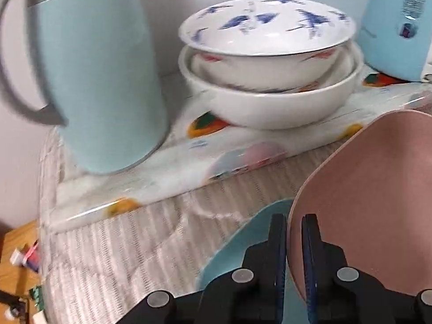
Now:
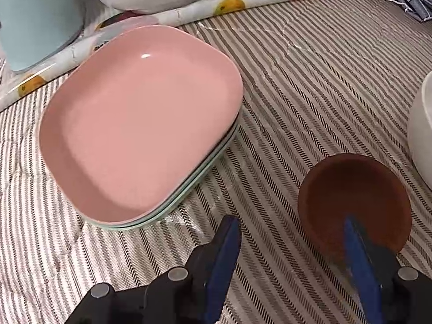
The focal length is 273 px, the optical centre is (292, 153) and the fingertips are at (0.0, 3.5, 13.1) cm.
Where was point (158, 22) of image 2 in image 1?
[283, 153]
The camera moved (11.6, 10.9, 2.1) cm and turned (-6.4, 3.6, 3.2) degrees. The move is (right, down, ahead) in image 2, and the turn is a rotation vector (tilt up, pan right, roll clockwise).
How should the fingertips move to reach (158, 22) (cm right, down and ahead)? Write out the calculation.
Same point in image 1: (283, 153)
Lens distortion: too large to triangulate
Estimated depth: about 23.7 cm
Right of the camera: about -14.0 cm
Down from the camera: about -13.7 cm
Offset = (right, down, depth) - fingertips = (-14.0, -13.7, 23.7) - (0.0, 3.5, 13.1) = (-14.0, -17.2, 10.6) cm
Between the fingers? no
